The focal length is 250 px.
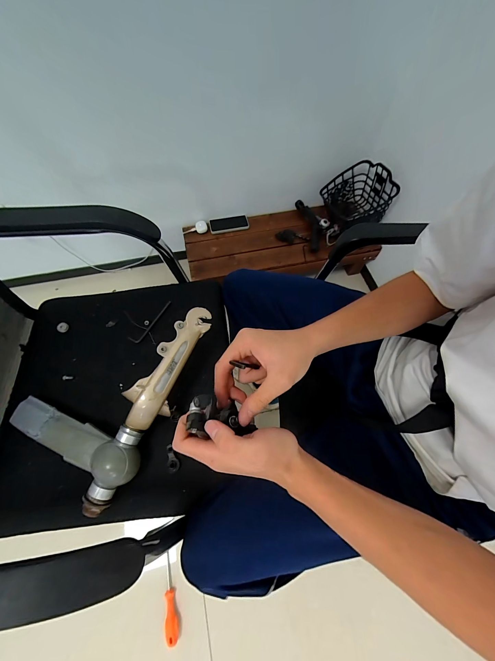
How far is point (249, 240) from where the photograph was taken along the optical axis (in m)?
1.04

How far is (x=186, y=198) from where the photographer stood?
3.032ft

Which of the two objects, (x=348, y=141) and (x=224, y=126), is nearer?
(x=224, y=126)

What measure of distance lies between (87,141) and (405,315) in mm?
830

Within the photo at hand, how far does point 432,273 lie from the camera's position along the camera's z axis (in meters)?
0.32

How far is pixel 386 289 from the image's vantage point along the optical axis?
0.35 m

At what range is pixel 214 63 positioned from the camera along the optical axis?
0.35 meters

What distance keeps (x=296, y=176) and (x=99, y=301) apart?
2.672ft

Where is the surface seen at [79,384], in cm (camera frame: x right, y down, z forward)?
(-34.5, 11.1, 51.4)

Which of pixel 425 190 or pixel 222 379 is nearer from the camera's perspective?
pixel 222 379

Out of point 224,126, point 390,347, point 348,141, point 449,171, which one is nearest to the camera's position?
point 390,347

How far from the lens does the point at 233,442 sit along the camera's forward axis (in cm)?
22.7

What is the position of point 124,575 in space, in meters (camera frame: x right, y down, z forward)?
(-0.127, 0.252, 0.259)

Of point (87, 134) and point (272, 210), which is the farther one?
point (272, 210)

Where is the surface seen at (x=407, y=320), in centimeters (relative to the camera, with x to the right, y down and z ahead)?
(21.4, -1.4, 33.6)

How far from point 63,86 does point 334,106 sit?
62.8 cm

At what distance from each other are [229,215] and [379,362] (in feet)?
2.98

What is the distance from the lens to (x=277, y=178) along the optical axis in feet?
3.05

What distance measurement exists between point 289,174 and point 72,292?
110.2 cm

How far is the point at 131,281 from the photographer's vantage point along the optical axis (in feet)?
4.09

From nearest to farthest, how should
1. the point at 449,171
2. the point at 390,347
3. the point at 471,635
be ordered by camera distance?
1. the point at 471,635
2. the point at 390,347
3. the point at 449,171

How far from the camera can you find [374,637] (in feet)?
2.18

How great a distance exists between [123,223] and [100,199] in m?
0.59
